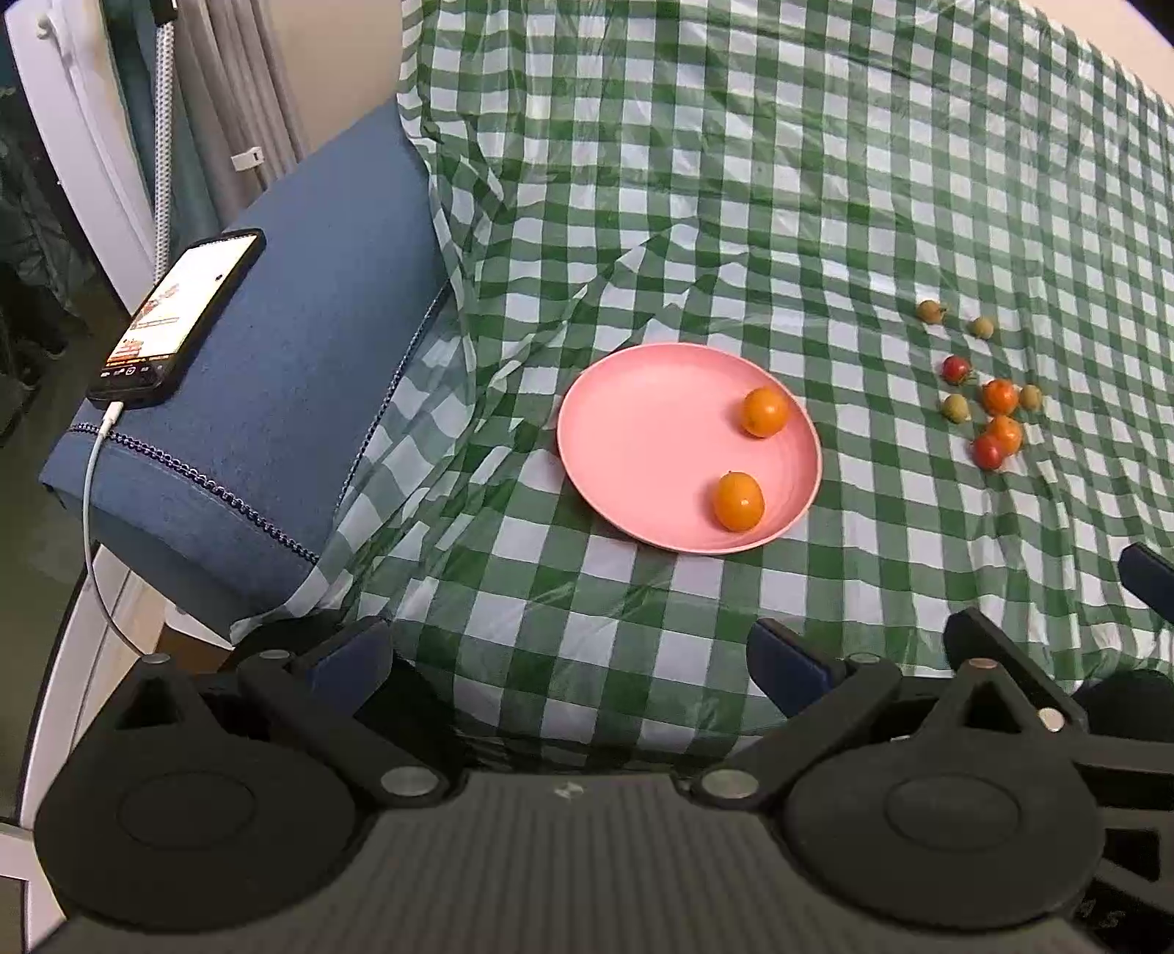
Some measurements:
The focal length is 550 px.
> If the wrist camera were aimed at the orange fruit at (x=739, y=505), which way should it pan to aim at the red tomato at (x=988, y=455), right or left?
Right
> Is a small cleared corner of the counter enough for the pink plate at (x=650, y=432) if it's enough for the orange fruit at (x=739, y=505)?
No
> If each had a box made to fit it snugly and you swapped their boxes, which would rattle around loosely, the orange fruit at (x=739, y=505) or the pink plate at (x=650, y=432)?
The orange fruit
